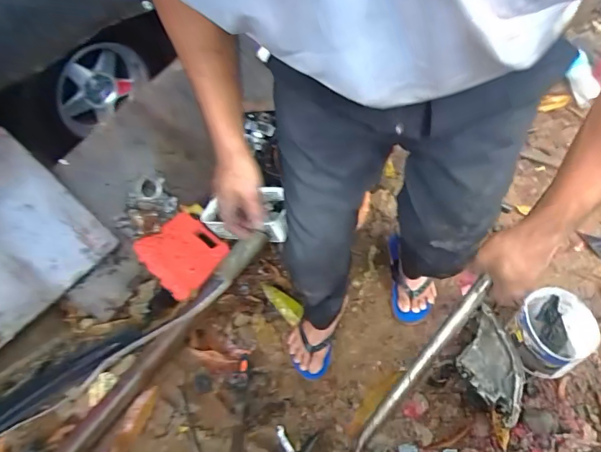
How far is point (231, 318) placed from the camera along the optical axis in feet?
3.899

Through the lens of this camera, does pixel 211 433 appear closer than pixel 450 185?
No

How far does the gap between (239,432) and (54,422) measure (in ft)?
1.501

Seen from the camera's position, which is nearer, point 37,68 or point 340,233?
point 340,233

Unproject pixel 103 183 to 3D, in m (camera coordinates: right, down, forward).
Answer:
(-0.581, -0.124, 1.287)

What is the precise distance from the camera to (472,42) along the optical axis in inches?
11.40

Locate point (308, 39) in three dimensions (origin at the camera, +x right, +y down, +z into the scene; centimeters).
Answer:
(0.6, -14.5, 34.0)

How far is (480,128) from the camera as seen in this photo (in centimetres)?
55.3

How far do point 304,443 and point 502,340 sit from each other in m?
0.516

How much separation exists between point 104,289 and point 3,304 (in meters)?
0.248

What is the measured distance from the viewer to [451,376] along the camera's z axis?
105.6cm

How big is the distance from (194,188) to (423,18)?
1.194m

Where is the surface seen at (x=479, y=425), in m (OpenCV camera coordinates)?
(0.405, 0.450, 0.988)

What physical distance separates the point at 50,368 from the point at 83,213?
43.3 centimetres

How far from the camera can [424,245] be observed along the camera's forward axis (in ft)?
2.317

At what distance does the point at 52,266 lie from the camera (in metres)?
1.166

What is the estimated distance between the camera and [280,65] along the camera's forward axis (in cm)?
60.3

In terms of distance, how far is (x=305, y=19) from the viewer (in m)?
0.317

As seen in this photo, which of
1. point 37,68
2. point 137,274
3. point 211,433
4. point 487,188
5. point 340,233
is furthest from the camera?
point 137,274

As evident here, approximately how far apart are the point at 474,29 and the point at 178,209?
1.193 metres

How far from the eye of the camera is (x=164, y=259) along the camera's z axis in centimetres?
123.9

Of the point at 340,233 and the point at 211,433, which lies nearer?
the point at 340,233

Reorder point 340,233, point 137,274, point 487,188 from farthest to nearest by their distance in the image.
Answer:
point 137,274
point 340,233
point 487,188
